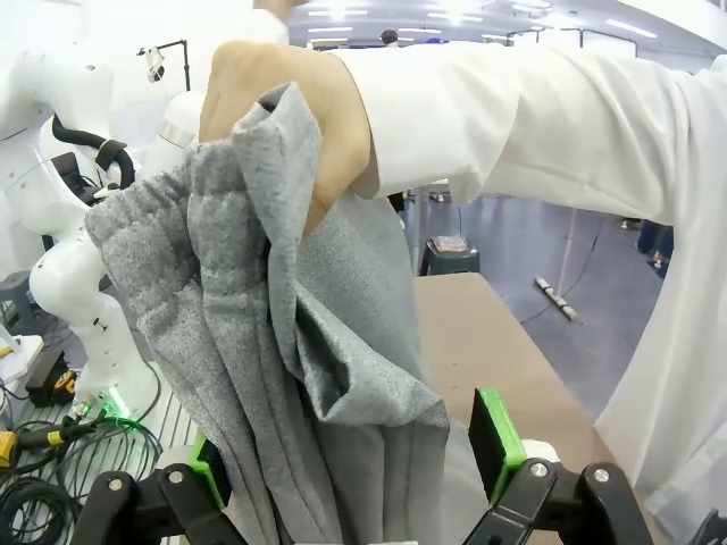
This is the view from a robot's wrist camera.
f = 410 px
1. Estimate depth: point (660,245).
Maybe 109.0 inches.
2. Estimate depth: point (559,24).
Maybe 162.8 inches.
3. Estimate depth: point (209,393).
Maybe 3.9 inches.
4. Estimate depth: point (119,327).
Maybe 27.3 inches.
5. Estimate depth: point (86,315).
Maybe 24.0 inches.
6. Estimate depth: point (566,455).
Maybe 19.5 inches.
